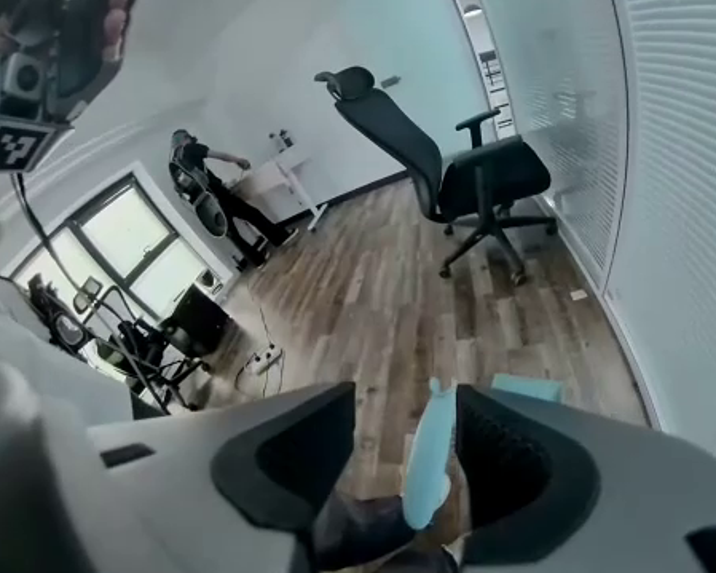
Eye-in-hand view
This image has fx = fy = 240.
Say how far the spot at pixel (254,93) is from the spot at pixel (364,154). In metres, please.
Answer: About 1.49 m
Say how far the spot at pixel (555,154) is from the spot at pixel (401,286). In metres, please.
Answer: About 1.07 m
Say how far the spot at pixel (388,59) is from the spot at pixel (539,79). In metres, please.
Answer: About 1.75 m
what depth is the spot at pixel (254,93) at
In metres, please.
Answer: About 2.23 m
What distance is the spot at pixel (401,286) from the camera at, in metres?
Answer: About 1.38 m
